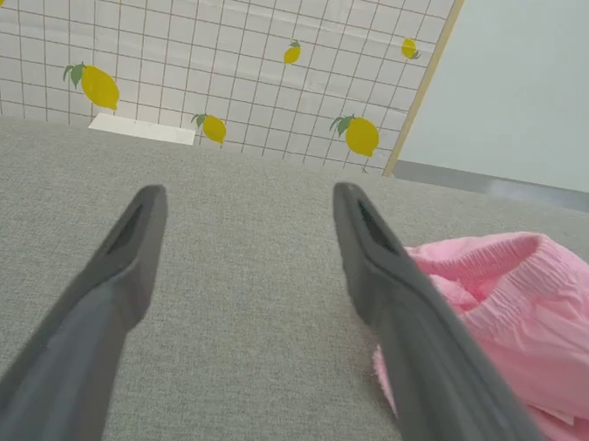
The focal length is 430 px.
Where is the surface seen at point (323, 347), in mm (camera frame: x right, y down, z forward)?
(15, 72, 261)

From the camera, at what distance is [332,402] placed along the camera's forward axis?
23.4 centimetres

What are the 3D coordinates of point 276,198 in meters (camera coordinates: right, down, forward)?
(-0.017, -0.020, 0.377)

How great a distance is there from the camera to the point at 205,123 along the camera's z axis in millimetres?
921

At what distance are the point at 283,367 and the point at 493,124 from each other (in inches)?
44.71

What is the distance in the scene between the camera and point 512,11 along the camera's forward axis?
1.011 meters

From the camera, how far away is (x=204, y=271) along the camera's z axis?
0.922 ft

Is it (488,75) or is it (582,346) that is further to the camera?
(488,75)

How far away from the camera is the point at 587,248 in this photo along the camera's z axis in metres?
0.454

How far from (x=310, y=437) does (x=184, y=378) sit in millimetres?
66

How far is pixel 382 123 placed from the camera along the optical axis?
3.181 feet

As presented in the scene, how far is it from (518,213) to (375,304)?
1.491ft

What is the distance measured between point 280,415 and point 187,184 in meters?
0.205

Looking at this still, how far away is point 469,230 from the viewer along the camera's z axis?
1.378 feet

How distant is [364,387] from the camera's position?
248mm

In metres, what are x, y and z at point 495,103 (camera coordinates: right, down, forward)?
(0.511, -0.305, 1.151)

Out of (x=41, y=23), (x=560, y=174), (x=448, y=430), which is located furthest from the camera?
(x=560, y=174)

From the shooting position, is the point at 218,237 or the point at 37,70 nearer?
the point at 218,237

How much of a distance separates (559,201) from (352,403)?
137.5 centimetres

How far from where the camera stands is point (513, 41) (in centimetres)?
105.6

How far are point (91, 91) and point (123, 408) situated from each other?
32.26 inches

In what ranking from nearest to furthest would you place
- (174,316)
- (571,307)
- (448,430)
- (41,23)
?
(448,430)
(571,307)
(174,316)
(41,23)

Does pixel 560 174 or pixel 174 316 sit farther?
pixel 560 174
